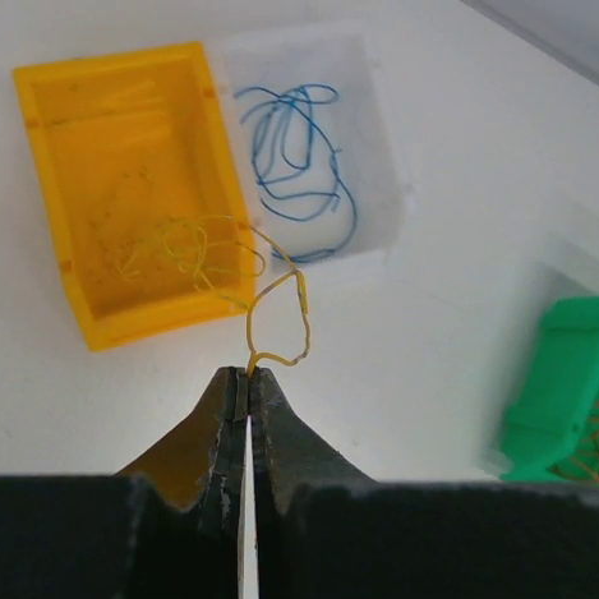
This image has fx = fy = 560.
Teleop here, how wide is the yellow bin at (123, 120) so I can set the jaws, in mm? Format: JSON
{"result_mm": 119}
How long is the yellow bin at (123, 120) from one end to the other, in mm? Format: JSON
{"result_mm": 179}
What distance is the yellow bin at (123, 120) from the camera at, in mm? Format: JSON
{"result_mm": 408}
